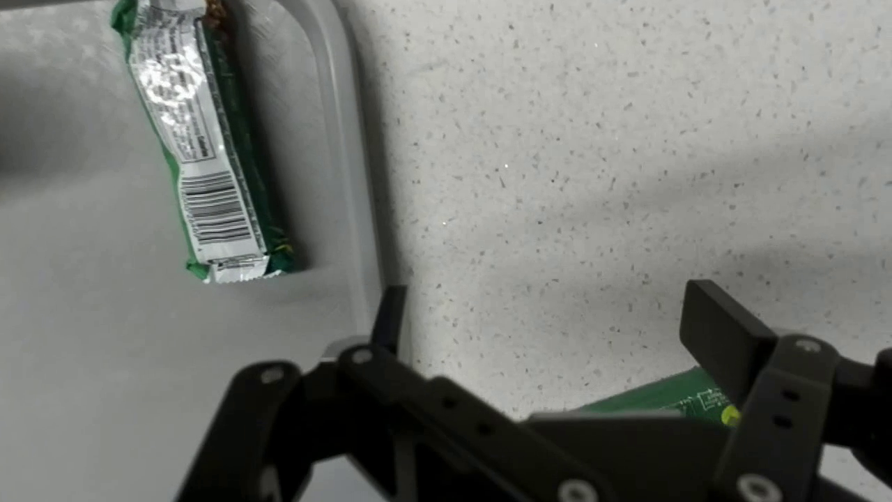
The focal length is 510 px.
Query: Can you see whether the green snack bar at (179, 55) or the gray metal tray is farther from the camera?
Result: The gray metal tray is more distant.
